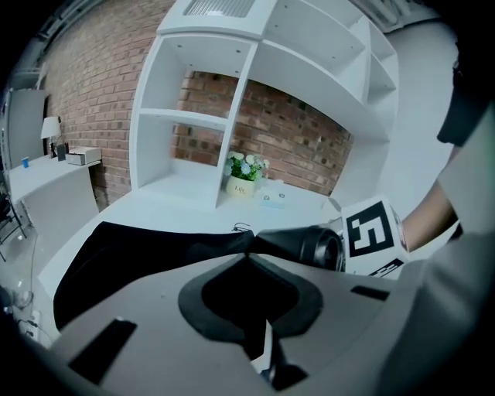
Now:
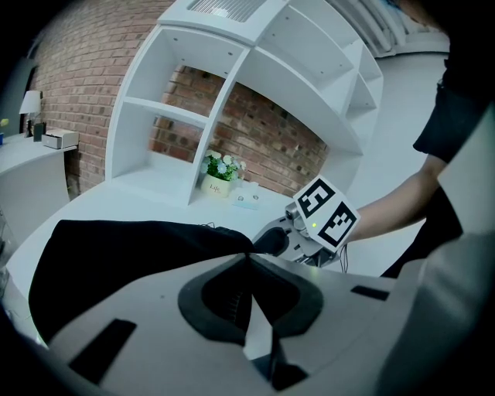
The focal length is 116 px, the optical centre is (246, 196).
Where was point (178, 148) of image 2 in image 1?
[200, 153]
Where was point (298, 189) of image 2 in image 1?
[324, 183]
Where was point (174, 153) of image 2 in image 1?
[196, 158]
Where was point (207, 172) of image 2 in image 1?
[231, 174]
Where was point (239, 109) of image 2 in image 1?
[255, 106]
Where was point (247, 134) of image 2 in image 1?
[266, 131]
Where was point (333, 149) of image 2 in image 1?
[358, 138]
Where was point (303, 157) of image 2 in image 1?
[327, 149]
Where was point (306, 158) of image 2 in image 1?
[330, 150]
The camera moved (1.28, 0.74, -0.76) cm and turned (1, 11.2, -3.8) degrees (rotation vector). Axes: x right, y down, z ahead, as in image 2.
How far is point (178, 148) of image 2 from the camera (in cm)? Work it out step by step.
In image 1: (200, 153)
Lens distortion: too large to triangulate
Estimated depth ≈ 52.0 cm
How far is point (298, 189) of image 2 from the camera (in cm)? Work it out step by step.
In image 1: (324, 183)
Lens distortion: too large to triangulate
Estimated depth ≈ 82.1 cm
